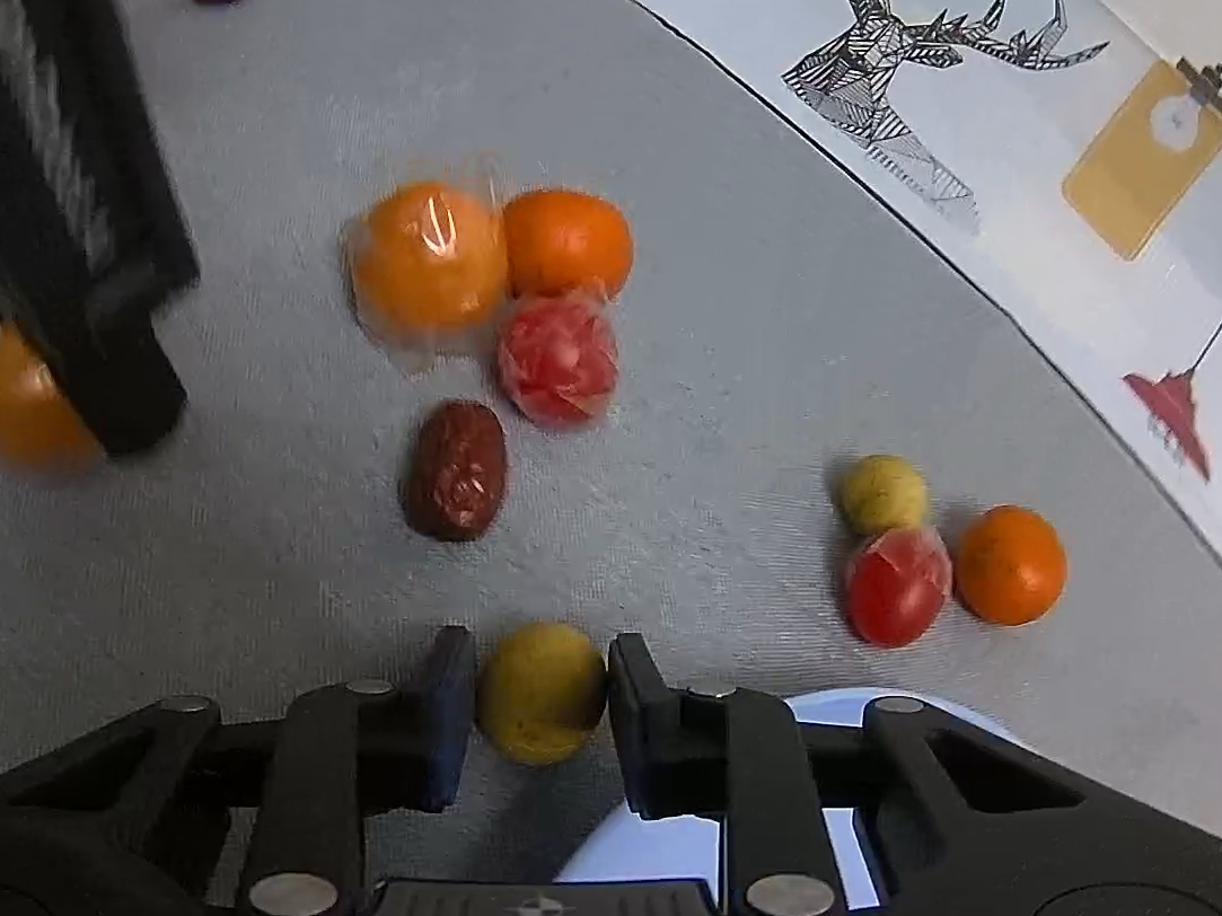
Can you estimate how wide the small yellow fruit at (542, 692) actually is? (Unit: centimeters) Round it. 2 cm
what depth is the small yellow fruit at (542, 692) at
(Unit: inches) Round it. 5 in
